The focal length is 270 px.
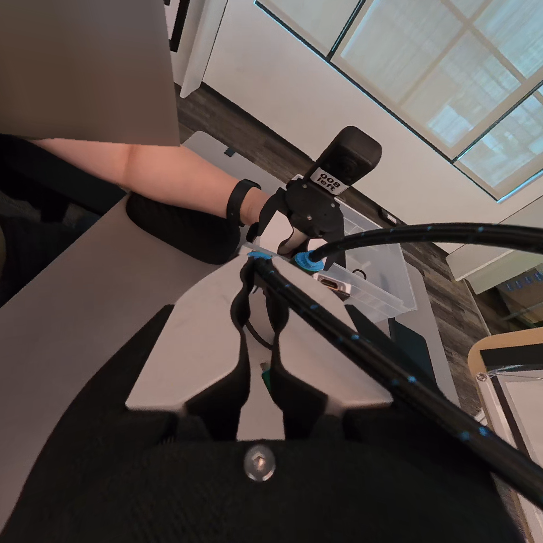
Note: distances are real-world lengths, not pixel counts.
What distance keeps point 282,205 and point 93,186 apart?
446mm

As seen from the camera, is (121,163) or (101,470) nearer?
(101,470)

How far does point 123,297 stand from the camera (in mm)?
333

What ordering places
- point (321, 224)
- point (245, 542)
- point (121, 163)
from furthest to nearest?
1. point (121, 163)
2. point (321, 224)
3. point (245, 542)

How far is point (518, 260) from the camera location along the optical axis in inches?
115.35

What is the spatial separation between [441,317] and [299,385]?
2796 mm

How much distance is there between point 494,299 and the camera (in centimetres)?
340.5

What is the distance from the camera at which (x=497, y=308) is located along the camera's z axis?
327.5 centimetres

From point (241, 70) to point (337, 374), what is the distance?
297.6 cm

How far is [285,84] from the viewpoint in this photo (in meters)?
2.434

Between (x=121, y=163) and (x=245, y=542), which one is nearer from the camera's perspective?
(x=245, y=542)

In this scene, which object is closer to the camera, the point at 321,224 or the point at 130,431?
the point at 130,431

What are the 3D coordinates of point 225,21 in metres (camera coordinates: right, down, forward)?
(-0.382, -2.033, 2.199)

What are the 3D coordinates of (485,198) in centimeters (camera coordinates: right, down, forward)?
(222.0, -76.0, 286.9)

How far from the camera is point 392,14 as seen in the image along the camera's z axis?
2111mm

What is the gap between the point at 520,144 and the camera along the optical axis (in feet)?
8.379

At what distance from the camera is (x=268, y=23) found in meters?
2.175

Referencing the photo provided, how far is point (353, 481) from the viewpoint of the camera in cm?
4.7

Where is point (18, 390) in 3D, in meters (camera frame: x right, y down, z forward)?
(-0.232, 0.109, 0.237)

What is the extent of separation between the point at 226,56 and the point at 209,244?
2663 millimetres

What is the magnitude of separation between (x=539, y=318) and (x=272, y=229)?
403.5cm

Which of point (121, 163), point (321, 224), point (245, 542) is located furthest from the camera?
point (121, 163)

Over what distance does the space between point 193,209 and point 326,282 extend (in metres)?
0.282
